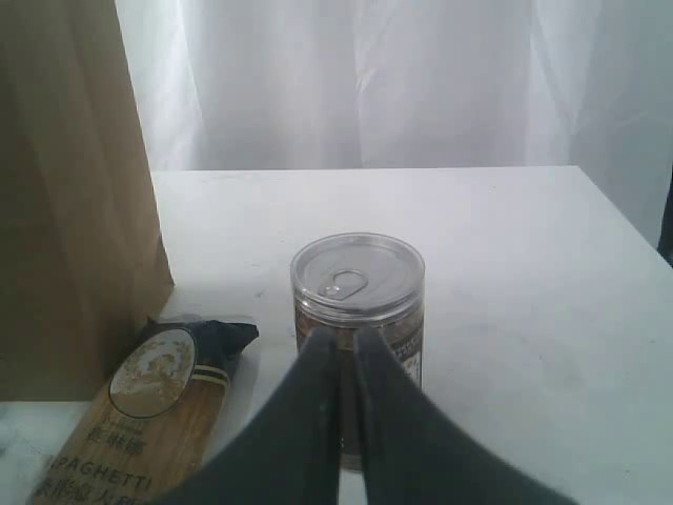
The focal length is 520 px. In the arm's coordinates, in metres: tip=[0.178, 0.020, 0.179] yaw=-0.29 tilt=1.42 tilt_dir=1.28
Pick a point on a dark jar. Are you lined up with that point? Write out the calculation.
Dark jar: pixel (358, 306)
Where the gripper would land if lowered straight down: below the picture
Gap right in the picture ≈ 0.010 m
Gap up in the picture ≈ 0.124 m
Picture right, in the arm's axes = (cos(yaw), sin(yaw)) = (cos(-0.29), sin(-0.29)) = (0.958, -0.286)
Picture up, in the arm's axes = (-sin(yaw), cos(yaw)) = (0.286, 0.958)
Move = gap right × picture right + gap up × picture up = 0.010 × (0.958, -0.286) + 0.124 × (0.286, 0.958) = (0.045, 0.116) m
Goal = tip + move = (0.178, 0.020) + (0.045, 0.116) = (0.223, 0.136) m
Length of the move = √(0.045² + 0.116²) = 0.124 m
Lined up (within 0.02 m)? 0.124 ≥ 0.02, so no
